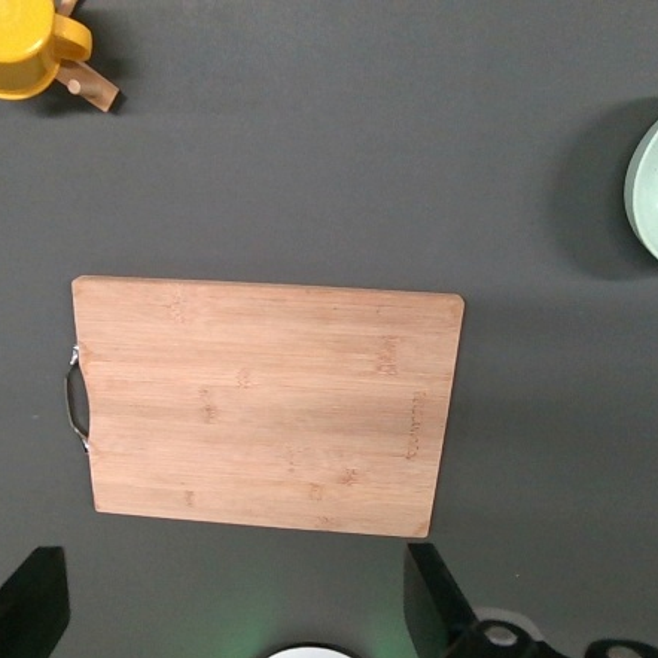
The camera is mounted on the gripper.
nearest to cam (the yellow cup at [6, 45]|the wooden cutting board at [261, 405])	yellow cup
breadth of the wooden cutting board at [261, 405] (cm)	32
